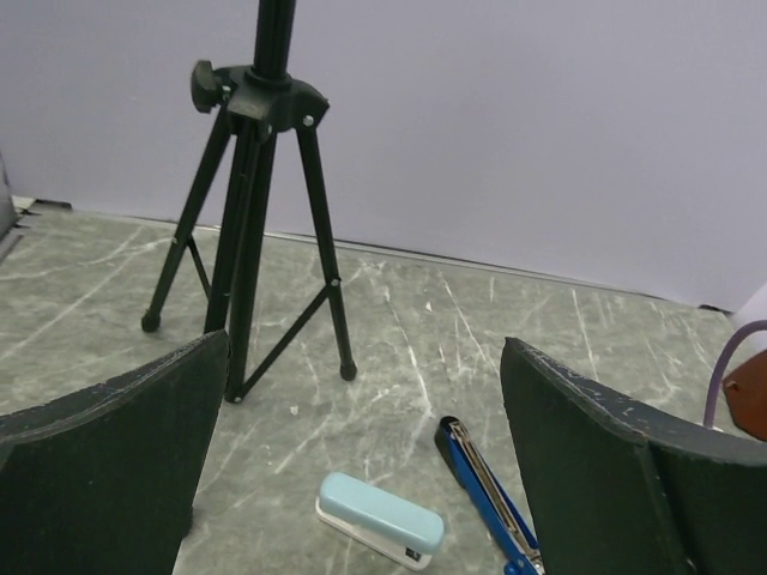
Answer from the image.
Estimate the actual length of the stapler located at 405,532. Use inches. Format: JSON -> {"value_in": 4.0}
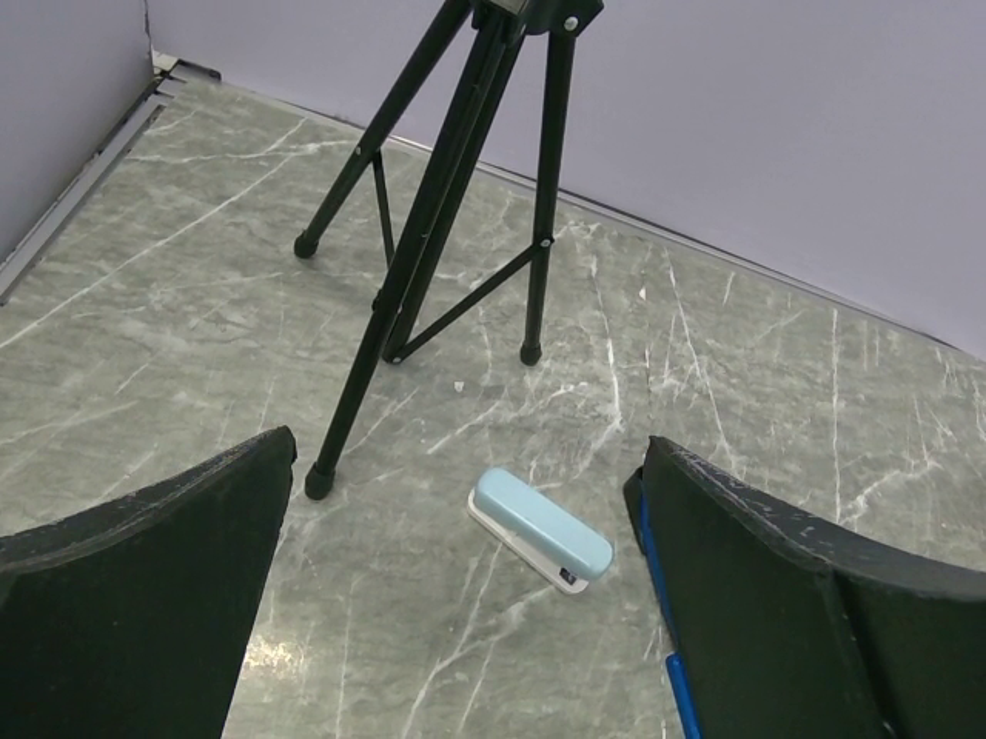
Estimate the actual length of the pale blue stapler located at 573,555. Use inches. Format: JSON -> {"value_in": 4.0}
